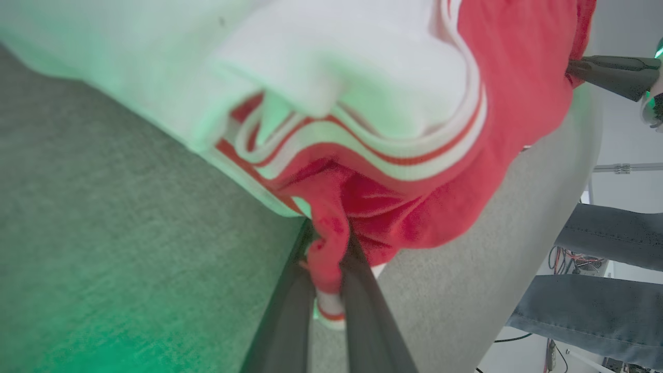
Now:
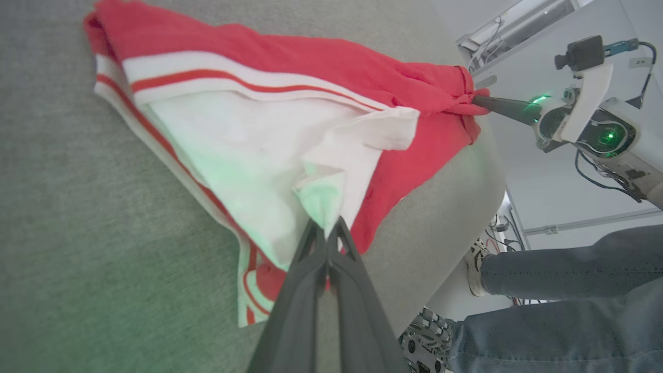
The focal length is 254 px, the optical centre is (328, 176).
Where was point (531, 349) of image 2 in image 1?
[574, 320]
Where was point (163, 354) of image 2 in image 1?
out of view
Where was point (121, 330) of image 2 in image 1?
out of view
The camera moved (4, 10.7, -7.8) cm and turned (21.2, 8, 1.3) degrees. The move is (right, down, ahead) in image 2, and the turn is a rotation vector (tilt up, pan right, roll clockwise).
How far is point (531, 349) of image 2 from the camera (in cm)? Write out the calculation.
Same point in image 1: (574, 320)
Lens distortion: too large to triangulate
Depth ~ 51.3 cm
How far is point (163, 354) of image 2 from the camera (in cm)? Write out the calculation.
Same point in image 1: out of view, so can't triangulate
Depth ~ 10.2 cm
